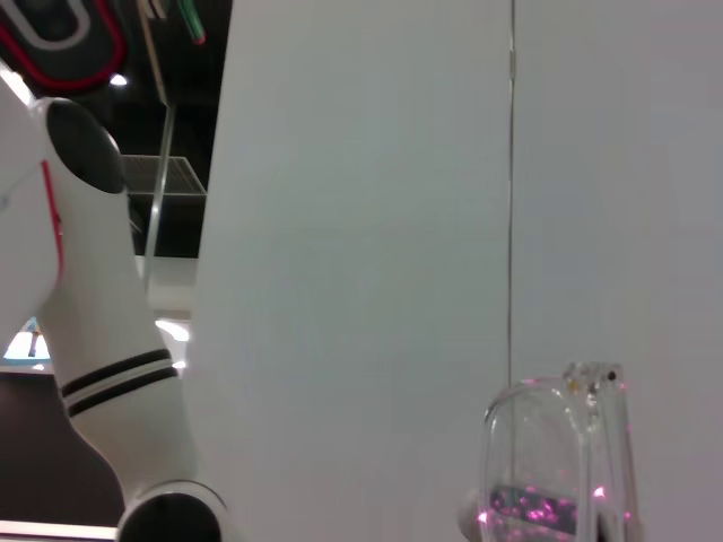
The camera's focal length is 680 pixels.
Taking point (539, 305) as the reference, point (185, 98) is farther away by 307.5 centimetres.
Weighing point (52, 262) against point (206, 27) for camera distance, the nearer is point (52, 262).
The estimated depth of point (104, 402) from the camera is 41.8 centimetres.
From where the picture was taken, point (567, 219) is about 81.3 centimetres away.
